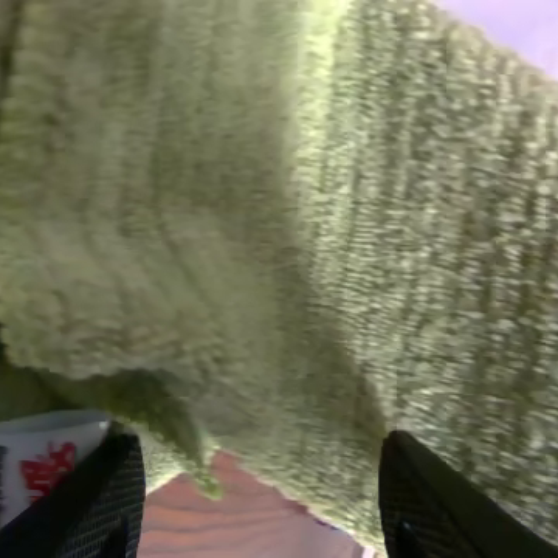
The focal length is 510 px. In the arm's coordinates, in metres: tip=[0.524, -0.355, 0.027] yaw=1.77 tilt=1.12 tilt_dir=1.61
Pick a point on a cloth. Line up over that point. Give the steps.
Cloth: at (293, 233)
Where the gripper would land: (190, 434)
Offset right in the picture ≈ 0.027 m
Offset up in the picture ≈ 0.035 m
Picture right, in the arm's axes = (cos(yaw), sin(yaw)) = (cos(1.77), sin(1.77)) = (-0.198, 0.980)
Picture up, in the arm's axes = (-sin(yaw), cos(yaw)) = (-0.980, -0.198)
Move = offset right * picture right + offset up * picture up = 0.027 * (-0.198, 0.980) + 0.035 * (-0.980, -0.198) = (-0.040, 0.020) m
Target = tip + move = (0.524, -0.355) + (-0.040, 0.020) = (0.484, -0.335) m
Length of the move = sqrt((-0.040)^2 + 0.020^2) = 0.045 m
Lined up before the move (within 0.02 m)? 0.045 >= 0.02, so no
